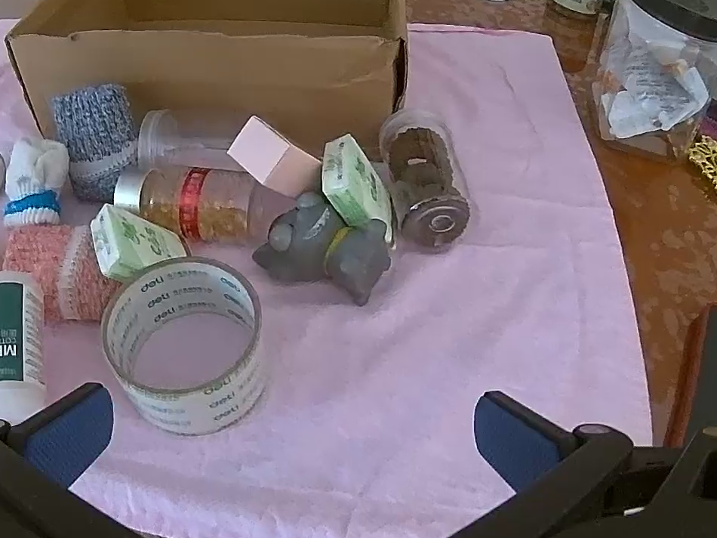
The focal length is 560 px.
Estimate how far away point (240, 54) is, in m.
0.34
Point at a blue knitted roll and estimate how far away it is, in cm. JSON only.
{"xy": [93, 120], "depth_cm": 34.3}
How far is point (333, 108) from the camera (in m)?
0.37
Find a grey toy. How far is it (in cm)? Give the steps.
Position in the image: (303, 250)
Edges: (271, 225), (382, 274)
Size in the image = sqrt((382 - 271)^2 + (274 - 225)^2) = 121 px
Real size ≈ 6.8 cm
Depth = focal length * real size / size in the image = 560 * 6.8 / 121 = 31.5 cm
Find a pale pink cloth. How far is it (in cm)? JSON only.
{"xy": [358, 444], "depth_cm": 26.9}
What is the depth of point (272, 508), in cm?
24.9
